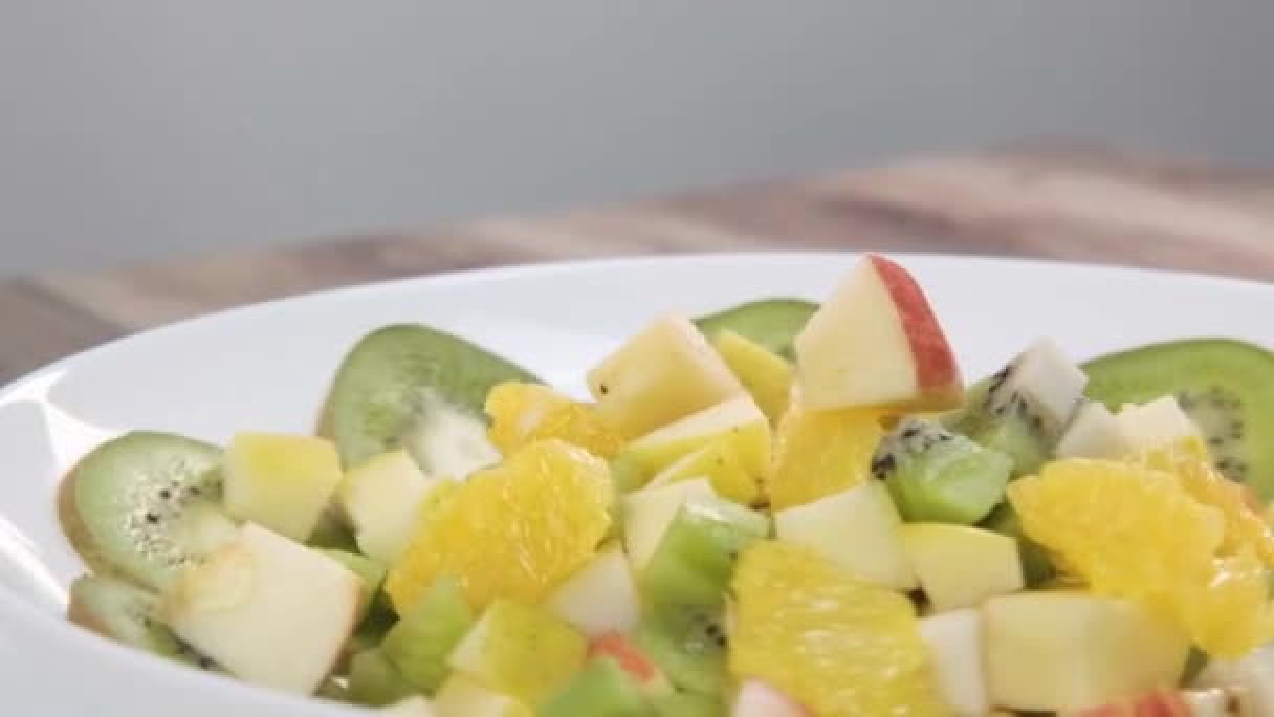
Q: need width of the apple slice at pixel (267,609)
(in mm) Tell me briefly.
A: Maybe 26 millimeters.
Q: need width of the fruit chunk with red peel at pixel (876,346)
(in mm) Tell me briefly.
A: Maybe 23 millimeters.
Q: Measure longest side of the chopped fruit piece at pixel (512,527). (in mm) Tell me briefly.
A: I'd guess 34 millimeters.
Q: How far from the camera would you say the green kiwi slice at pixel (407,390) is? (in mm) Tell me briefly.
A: That's 535 millimeters.
